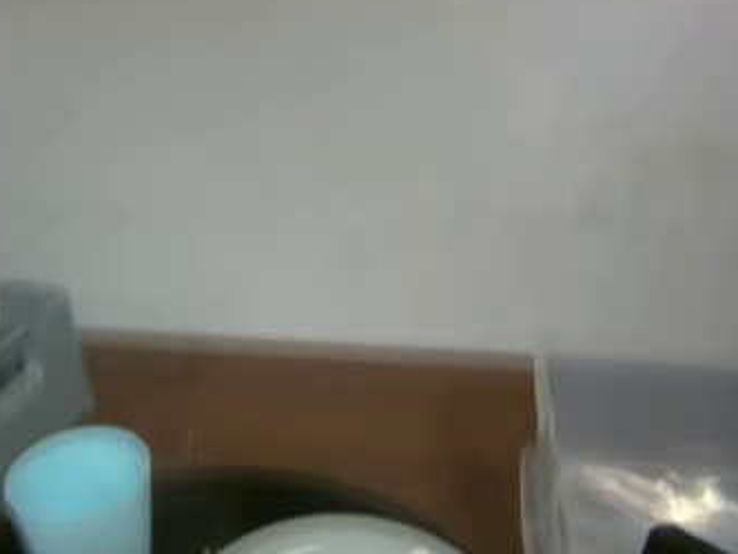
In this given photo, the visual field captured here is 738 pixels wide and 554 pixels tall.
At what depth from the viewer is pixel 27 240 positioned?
67.2cm

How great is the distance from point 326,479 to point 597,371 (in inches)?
7.89

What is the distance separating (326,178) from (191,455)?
0.850ft

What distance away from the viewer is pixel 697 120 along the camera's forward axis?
22.97 inches

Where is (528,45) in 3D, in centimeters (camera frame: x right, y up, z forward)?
(12.0, 17.7, 57.2)

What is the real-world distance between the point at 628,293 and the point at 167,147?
421 millimetres

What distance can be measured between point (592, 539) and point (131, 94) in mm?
494

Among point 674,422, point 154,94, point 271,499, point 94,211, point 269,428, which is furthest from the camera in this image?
point 94,211

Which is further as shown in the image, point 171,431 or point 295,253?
point 295,253

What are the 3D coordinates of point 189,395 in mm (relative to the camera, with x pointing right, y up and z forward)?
(-155, -102, 605)

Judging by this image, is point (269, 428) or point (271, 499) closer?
point (271, 499)

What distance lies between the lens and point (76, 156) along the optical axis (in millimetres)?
634

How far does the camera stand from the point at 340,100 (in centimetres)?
59.9

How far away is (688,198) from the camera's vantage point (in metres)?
0.61

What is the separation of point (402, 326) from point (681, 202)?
9.97 inches

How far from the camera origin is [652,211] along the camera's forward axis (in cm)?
61.6

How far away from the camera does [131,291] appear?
0.69 meters

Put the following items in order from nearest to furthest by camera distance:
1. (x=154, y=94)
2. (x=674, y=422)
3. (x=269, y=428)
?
(x=674, y=422) < (x=269, y=428) < (x=154, y=94)

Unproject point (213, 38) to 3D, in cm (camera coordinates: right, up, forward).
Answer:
(-12.9, 19.6, 58.7)

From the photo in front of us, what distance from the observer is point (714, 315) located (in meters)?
0.65

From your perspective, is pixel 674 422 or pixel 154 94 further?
pixel 154 94

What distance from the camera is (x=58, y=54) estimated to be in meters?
0.60

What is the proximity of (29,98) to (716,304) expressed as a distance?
2.049 feet
